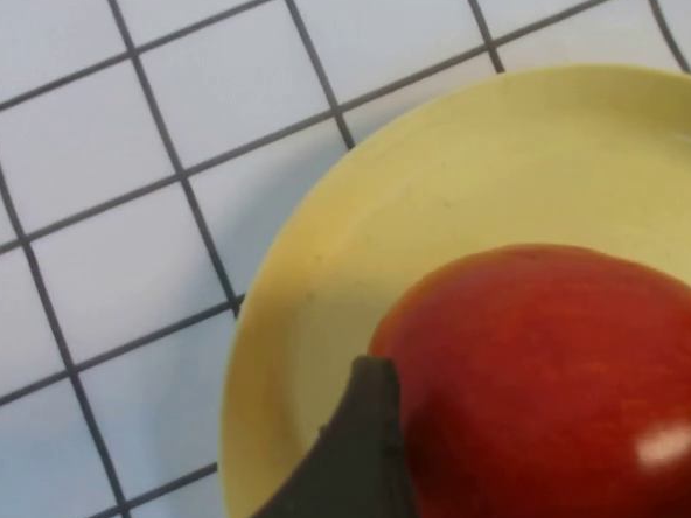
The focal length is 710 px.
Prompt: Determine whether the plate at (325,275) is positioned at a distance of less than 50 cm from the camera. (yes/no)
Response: Yes.

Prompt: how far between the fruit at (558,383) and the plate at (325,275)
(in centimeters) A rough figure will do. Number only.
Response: 11

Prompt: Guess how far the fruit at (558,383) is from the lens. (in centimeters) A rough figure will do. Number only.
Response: 9

